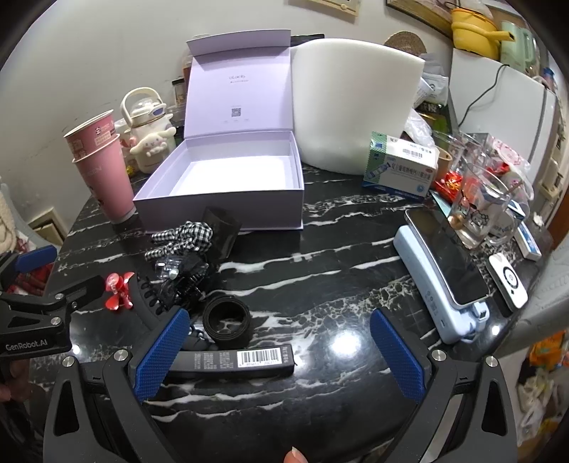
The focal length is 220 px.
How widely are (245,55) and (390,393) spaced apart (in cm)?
60.1

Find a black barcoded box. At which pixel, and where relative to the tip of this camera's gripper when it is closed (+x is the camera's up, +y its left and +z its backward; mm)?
(235, 360), offset (-50, 34, -14)

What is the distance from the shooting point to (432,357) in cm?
6.2

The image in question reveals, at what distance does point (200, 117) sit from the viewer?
0.376 m

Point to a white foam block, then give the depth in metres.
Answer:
[356,103], 0.285 metres

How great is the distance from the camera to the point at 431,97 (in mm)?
343

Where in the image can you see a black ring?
[228,321]

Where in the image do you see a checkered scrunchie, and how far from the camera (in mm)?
(185, 237), 213 mm

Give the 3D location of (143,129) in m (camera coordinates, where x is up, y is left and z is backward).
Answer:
(0.222, 0.267, -0.323)

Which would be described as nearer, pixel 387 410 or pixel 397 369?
pixel 397 369

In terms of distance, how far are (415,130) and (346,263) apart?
292mm

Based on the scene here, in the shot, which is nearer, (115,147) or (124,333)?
(124,333)

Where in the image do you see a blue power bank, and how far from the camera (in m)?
(422,281), 0.198 m

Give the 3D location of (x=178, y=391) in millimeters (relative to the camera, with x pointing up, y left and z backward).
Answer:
(-127, 87, -141)

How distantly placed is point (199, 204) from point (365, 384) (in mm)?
255

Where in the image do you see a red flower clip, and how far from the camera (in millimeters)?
[119, 290], 188 millimeters

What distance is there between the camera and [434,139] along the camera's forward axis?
34.1 centimetres

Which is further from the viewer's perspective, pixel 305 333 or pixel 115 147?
pixel 115 147

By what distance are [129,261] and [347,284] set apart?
27.2cm

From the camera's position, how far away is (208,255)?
0.221 meters

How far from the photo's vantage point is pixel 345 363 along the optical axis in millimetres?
162

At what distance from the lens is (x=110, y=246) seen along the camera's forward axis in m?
0.260

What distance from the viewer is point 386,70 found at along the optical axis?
8.66 inches
